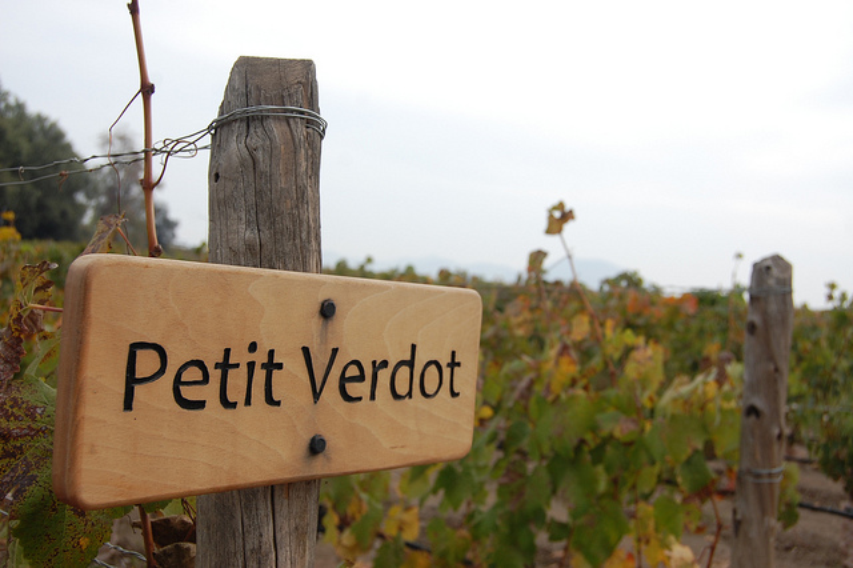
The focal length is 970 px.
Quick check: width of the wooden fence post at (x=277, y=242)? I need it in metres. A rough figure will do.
0.11
